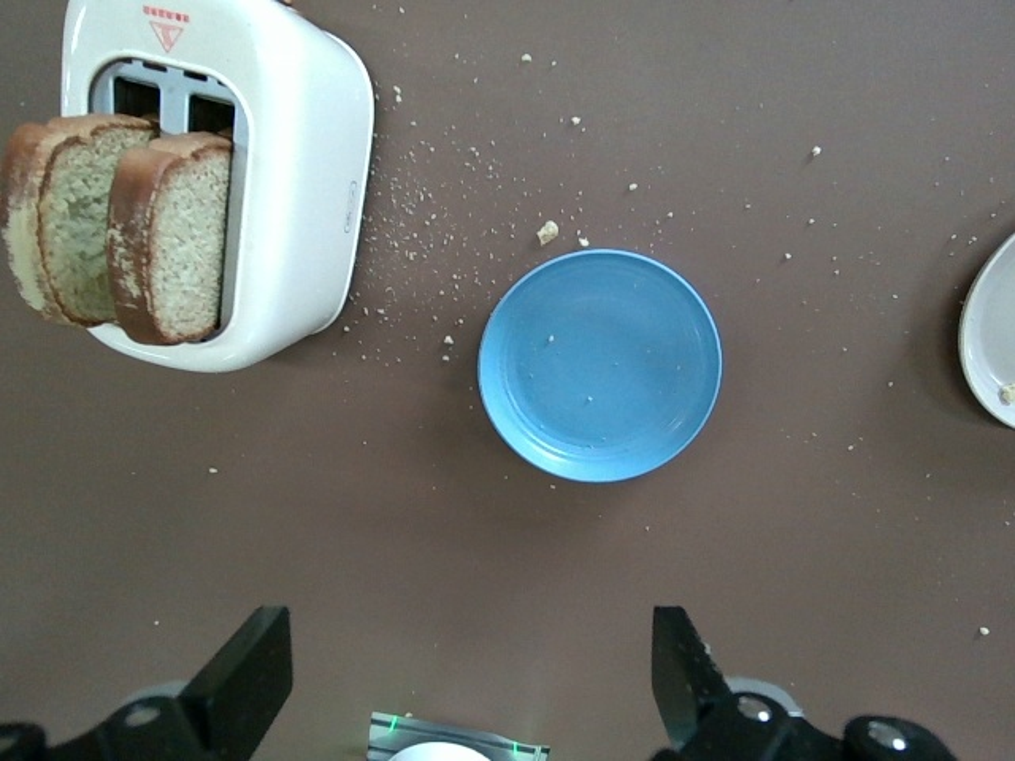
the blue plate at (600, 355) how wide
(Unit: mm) 196 millimetres
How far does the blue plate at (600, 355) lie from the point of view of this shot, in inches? 20.3 inches
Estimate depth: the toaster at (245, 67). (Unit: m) 0.319 metres
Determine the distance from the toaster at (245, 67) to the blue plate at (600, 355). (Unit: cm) 32.3 centimetres
